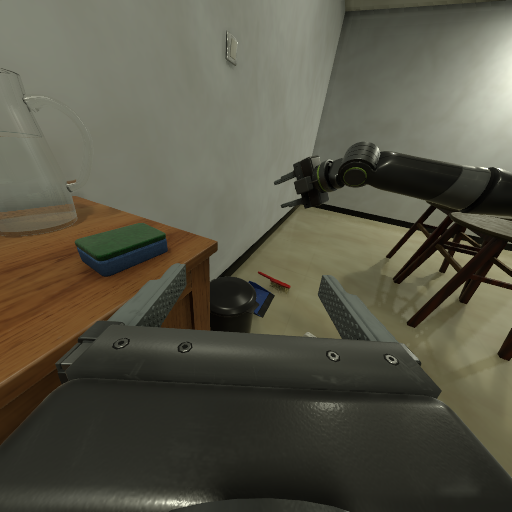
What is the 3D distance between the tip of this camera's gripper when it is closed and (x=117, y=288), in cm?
18.0

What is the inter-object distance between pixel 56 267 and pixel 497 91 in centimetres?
419.8

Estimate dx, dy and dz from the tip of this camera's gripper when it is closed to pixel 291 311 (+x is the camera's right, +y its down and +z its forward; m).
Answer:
(0.243, 0.357, 1.165)

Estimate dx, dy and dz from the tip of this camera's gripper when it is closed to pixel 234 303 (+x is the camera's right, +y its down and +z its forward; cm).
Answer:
(-8.8, 17.8, 65.0)

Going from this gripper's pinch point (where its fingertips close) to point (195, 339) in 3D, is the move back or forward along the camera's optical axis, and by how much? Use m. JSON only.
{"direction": "back", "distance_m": 0.094}

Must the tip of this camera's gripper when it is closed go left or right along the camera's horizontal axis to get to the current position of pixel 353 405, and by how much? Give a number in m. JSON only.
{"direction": "right", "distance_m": 0.027}

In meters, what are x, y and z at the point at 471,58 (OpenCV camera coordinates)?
(2.509, -2.299, 2.273)

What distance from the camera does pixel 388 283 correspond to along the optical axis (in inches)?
69.13

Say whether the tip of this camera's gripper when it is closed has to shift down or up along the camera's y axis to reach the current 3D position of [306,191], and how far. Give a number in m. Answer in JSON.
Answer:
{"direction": "up", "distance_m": 0.170}

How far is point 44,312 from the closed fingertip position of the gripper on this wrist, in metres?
0.21

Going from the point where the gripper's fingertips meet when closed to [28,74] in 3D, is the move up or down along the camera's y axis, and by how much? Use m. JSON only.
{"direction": "up", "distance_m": 0.371}

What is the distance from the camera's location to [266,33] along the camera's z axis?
41.72 inches

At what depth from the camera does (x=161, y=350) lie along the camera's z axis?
0.06 m

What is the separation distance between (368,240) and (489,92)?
218.6 cm

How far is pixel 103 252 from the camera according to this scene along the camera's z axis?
0.24 metres

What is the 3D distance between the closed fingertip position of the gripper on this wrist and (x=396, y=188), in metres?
0.37

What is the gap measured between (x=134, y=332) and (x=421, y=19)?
409.8 centimetres

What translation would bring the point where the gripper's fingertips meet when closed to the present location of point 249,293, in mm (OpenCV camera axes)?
(-28, 148, 714)

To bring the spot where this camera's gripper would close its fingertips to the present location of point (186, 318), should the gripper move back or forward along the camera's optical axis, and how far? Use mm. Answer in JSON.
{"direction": "forward", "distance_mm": 221}

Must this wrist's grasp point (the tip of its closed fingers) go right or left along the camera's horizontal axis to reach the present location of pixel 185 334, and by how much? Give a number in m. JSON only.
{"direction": "left", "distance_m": 0.024}
